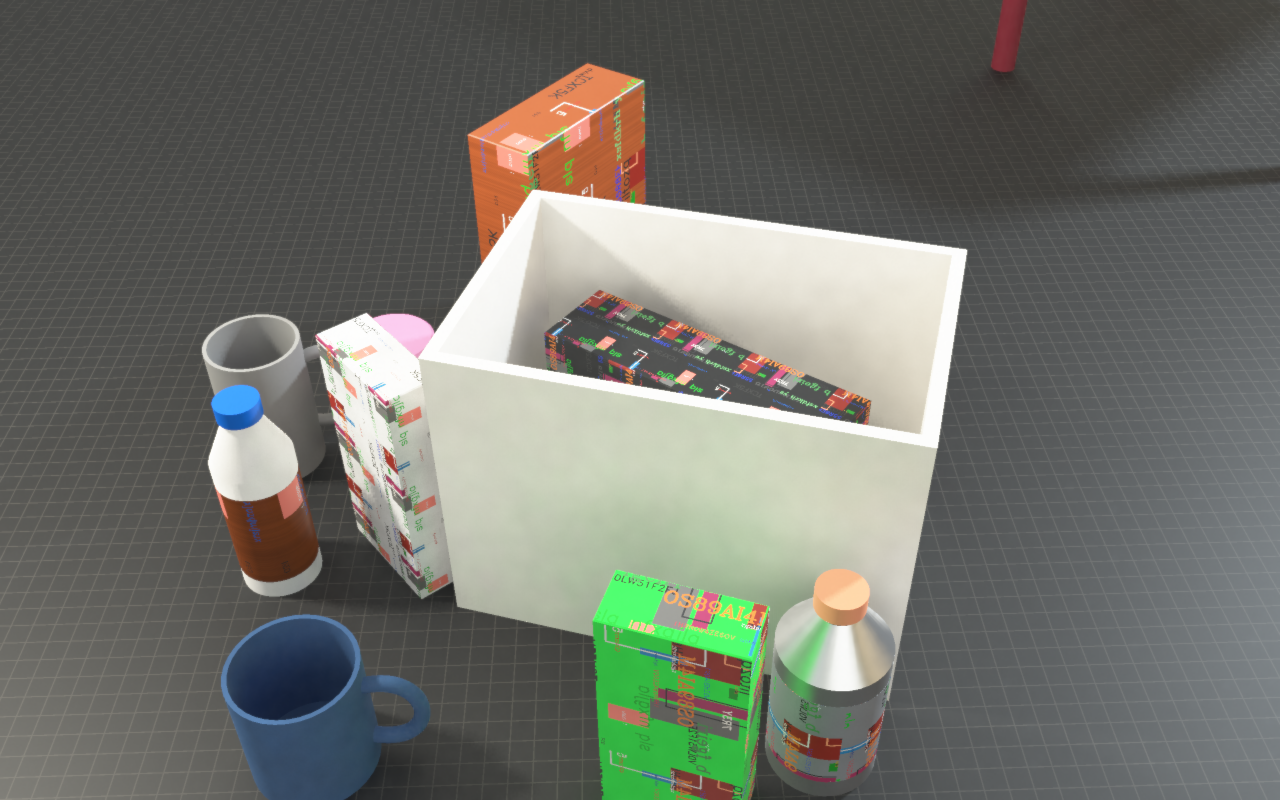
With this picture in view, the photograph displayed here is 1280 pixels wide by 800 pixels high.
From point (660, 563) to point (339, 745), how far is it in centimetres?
22.0

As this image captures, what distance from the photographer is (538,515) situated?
786 mm

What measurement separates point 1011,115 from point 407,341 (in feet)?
2.739

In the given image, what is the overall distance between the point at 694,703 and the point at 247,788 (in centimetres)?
29.7

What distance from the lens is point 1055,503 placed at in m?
0.941

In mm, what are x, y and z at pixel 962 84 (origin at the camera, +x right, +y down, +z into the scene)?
(386, -377, 1486)

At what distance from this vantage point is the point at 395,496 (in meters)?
0.821

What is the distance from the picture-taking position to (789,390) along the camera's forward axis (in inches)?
31.07

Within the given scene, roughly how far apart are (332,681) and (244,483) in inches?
5.52

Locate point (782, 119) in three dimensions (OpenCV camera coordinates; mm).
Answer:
(163, -321, 1423)

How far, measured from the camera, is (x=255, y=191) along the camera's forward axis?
4.299ft

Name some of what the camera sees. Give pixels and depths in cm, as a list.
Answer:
- bottle (262, 496): 81.8 cm

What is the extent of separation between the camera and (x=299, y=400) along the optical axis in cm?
93.5

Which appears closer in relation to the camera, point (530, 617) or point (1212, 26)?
point (530, 617)

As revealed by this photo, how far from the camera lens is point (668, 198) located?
1.291m

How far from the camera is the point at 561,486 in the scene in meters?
0.763

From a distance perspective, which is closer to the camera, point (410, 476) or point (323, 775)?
point (323, 775)

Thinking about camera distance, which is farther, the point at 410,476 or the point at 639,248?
the point at 639,248
